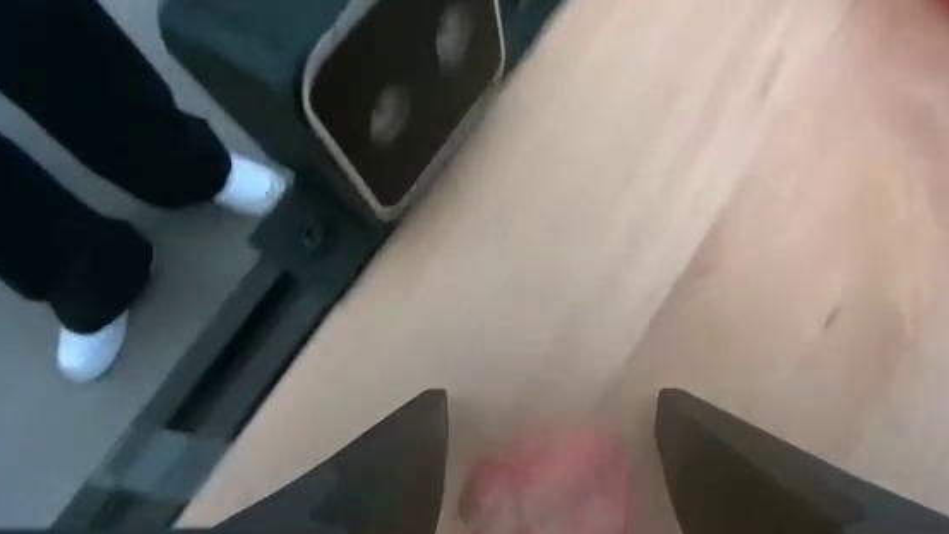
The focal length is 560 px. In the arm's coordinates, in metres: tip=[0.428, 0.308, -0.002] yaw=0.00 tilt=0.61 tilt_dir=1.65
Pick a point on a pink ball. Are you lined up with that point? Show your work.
Pink ball: pixel (547, 497)
Spot straight below the gripper: (561, 406)
Gap right in the picture: about -0.003 m
Gap up in the picture: about -0.017 m
Picture right, in the arm's axes = (cos(yaw), sin(yaw)) = (cos(0.00), sin(0.00)) = (1.000, 0.000)
Picture up, in the arm's axes = (-sin(yaw), cos(yaw)) = (0.000, 1.000)
Move = gap right * picture right + gap up * picture up = -0.003 * (1.000, 0.000) + (-0.017) * (0.000, 1.000) = (-0.003, -0.017) m
Goal = tip + move = (0.428, 0.308) + (-0.003, -0.017) = (0.425, 0.291) m
Length of the move = sqrt((-0.003)^2 + (-0.017)^2) = 0.017 m
Lined up (within 0.02 m)? 0.017 < 0.02, so yes
